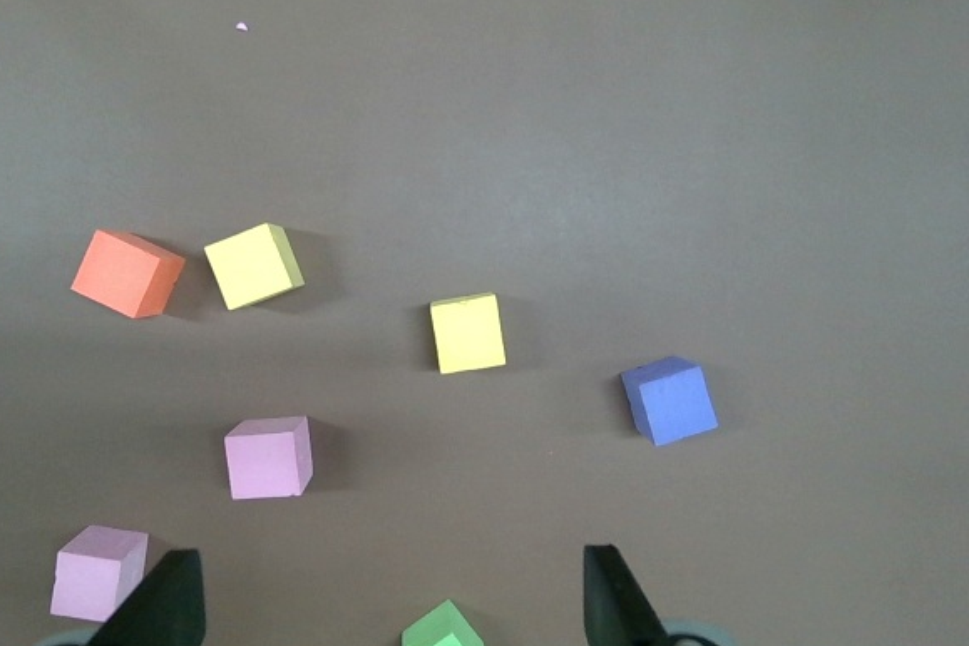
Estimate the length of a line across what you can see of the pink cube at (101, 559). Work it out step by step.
Physical size ~ 8.4 cm
Edge pixels: (92, 620), (106, 527)
Size in the image = sqrt((106 - 92)**2 + (620 - 527)**2) = 94 px
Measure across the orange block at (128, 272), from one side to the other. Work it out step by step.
Physical size ~ 6.5 cm
Edge pixels: (113, 308), (142, 240)
Size in the image = sqrt((142 - 113)**2 + (308 - 240)**2) = 74 px
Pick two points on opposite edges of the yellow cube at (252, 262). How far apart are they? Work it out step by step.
Physical size ~ 5.9 cm
Edge pixels: (242, 234), (266, 298)
Size in the image = sqrt((266 - 242)**2 + (298 - 234)**2) = 68 px
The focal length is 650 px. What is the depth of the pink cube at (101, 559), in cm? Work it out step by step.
Depth = focal length * physical size / size in the image = 650 * 8.4 / 94 = 58.1 cm
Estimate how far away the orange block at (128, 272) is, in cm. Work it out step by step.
Depth = focal length * physical size / size in the image = 650 * 6.5 / 74 = 57.1 cm
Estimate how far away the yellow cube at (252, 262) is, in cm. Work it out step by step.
Depth = focal length * physical size / size in the image = 650 * 5.9 / 68 = 56.4 cm
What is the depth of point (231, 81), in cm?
60.8
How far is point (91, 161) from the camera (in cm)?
61.6
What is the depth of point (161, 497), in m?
0.65
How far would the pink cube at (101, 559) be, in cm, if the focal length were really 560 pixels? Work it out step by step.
Depth = focal length * physical size / size in the image = 560 * 8.4 / 94 = 50.0 cm
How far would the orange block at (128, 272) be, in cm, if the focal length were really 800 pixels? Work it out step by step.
Depth = focal length * physical size / size in the image = 800 * 6.5 / 74 = 70.3 cm
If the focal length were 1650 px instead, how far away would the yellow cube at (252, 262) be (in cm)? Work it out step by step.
Depth = focal length * physical size / size in the image = 1650 * 5.9 / 68 = 143.2 cm
